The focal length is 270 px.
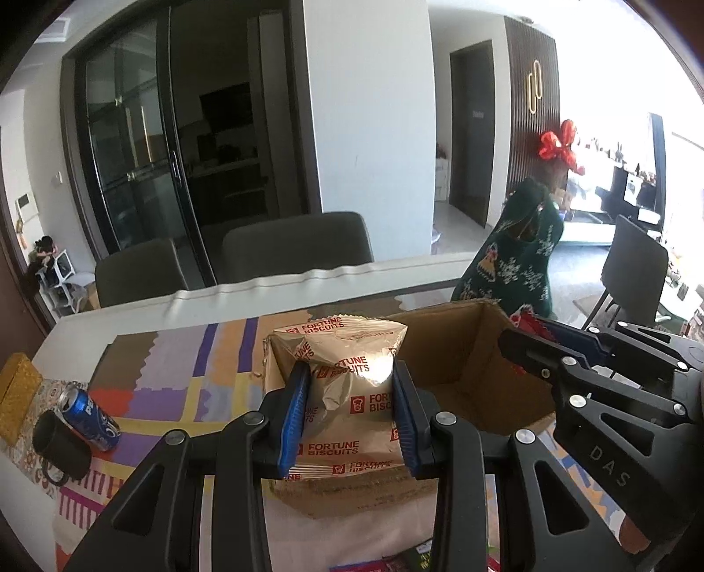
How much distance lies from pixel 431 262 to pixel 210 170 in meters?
3.167

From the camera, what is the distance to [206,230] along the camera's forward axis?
297.1cm

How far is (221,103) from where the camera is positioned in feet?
7.908

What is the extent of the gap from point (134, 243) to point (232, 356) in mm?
1571

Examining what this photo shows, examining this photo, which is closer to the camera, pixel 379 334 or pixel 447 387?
pixel 379 334

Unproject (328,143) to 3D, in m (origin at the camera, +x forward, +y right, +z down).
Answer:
(1.103, -0.092, -0.719)

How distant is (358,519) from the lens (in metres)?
0.217

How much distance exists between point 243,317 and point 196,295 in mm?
189

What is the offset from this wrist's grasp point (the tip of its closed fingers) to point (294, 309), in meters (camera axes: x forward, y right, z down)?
(0.391, -0.106, -0.015)

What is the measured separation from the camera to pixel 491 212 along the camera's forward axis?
2421 mm

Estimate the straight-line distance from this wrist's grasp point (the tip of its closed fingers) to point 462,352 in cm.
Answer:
22.4

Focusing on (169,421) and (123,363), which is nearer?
(169,421)

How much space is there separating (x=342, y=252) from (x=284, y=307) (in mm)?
212

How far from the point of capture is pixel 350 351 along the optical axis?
10.4 cm

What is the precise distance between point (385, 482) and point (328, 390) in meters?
0.095

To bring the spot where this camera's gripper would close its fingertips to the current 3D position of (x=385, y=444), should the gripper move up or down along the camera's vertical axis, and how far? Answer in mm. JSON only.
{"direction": "down", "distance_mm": 27}

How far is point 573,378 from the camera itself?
7.5 cm

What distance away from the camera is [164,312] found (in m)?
0.542

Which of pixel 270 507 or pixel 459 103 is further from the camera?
pixel 459 103

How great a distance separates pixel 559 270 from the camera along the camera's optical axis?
1873 mm

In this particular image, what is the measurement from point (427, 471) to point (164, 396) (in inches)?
17.66

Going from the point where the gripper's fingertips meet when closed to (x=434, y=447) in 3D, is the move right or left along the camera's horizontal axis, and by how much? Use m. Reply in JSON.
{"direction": "right", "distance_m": 0.026}

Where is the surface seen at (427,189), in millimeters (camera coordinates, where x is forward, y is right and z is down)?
(1306, 416, -580)

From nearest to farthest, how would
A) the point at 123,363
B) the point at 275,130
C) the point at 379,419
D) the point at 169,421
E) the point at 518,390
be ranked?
the point at 379,419 < the point at 518,390 < the point at 169,421 < the point at 123,363 < the point at 275,130

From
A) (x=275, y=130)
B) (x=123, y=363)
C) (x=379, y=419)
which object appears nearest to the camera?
(x=379, y=419)

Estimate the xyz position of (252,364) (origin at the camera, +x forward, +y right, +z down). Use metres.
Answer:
(0.409, -0.155, 0.105)

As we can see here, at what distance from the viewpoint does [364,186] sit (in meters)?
1.260
